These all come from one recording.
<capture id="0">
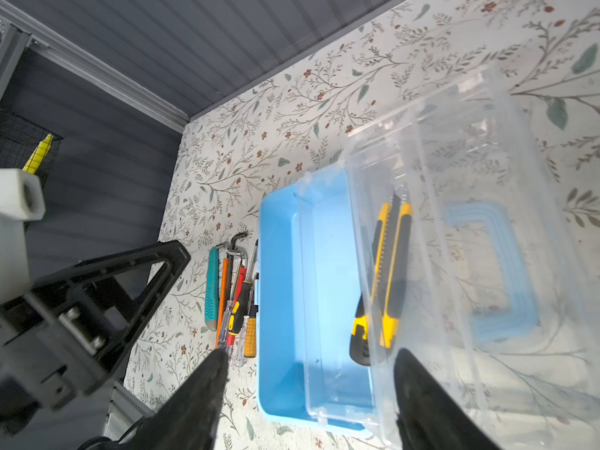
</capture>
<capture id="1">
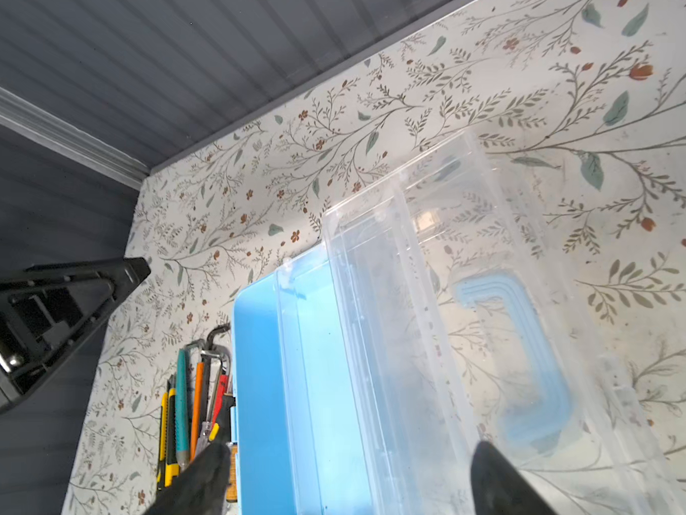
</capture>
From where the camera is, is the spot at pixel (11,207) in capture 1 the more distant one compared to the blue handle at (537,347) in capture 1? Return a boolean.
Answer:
true
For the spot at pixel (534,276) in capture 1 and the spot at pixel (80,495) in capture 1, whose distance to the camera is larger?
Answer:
I think the spot at pixel (80,495) in capture 1.
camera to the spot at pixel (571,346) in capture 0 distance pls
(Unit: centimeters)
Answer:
Close to 20.5 centimeters.
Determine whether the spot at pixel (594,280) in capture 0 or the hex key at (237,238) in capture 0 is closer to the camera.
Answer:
It's the spot at pixel (594,280) in capture 0.
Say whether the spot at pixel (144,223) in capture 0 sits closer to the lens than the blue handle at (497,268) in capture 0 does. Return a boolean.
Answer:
false
